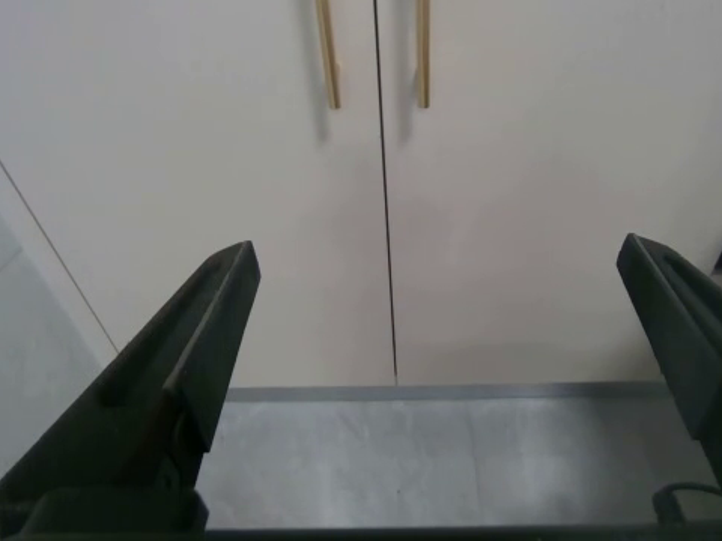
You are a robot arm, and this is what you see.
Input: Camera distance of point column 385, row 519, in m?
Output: 0.669
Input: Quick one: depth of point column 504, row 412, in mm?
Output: 756
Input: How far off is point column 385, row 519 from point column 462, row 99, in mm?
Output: 552
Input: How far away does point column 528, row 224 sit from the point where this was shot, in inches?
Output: 20.1
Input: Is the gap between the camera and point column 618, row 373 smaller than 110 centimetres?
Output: Yep.
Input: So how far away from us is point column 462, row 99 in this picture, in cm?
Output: 43.0
